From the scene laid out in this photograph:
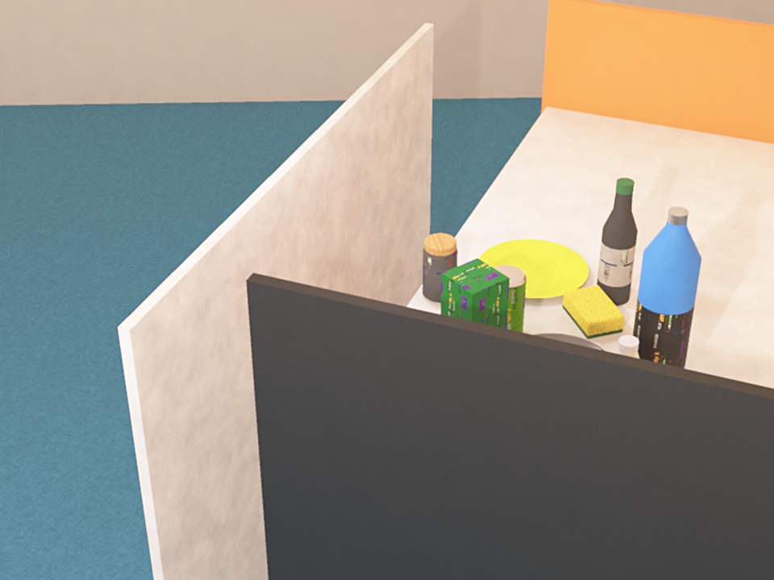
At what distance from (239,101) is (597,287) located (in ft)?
10.074

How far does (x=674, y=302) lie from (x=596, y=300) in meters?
0.275

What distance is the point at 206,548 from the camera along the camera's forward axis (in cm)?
237.2

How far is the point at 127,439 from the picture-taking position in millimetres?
3349

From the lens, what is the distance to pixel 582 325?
7.159ft

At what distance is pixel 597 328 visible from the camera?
2166 mm

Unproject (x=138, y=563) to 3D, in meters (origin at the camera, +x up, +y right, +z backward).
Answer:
(-0.633, -0.575, -2.977)

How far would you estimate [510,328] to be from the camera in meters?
2.139

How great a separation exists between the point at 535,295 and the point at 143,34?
3.064m

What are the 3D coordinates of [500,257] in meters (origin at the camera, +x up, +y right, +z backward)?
(0.060, 0.209, -2.377)

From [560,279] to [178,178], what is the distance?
2485mm

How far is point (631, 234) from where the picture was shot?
2.185m

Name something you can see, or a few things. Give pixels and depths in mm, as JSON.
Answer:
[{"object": "bottle", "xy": [667, 292], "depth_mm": 1940}]

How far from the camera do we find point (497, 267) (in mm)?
2136

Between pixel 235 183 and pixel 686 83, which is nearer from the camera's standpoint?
pixel 686 83

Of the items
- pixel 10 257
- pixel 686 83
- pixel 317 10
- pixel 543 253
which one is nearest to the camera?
pixel 543 253

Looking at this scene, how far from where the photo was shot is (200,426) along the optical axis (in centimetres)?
223.9

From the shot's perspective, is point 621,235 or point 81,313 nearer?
point 621,235
